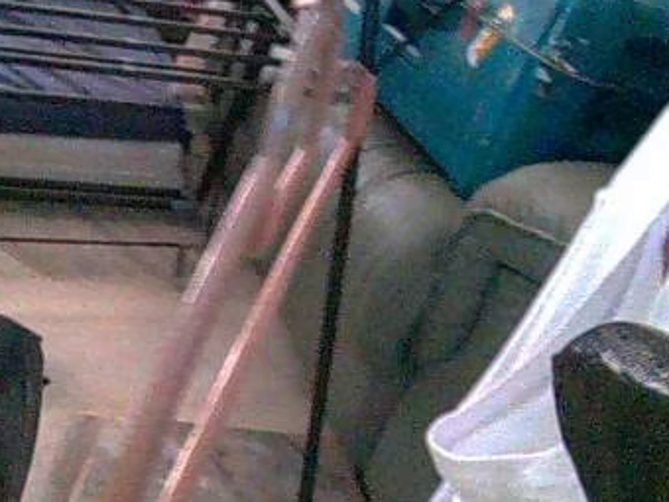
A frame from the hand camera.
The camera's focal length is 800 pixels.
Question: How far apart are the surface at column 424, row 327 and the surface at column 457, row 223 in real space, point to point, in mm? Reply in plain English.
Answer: The segment joining the surface at column 424, row 327 and the surface at column 457, row 223 has a length of 118 mm.

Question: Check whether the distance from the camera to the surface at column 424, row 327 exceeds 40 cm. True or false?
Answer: True.

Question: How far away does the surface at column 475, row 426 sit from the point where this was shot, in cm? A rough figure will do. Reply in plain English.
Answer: Looking through the camera, the surface at column 475, row 426 is about 46 cm away.

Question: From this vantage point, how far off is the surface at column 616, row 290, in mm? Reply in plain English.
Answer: From the viewpoint of this photo, the surface at column 616, row 290 is 431 mm away.

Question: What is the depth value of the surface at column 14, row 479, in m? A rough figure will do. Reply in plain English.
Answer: Relative to the camera, the surface at column 14, row 479 sits at a depth of 0.09 m.

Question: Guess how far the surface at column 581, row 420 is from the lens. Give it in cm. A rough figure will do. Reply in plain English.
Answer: The surface at column 581, row 420 is at a depth of 10 cm.

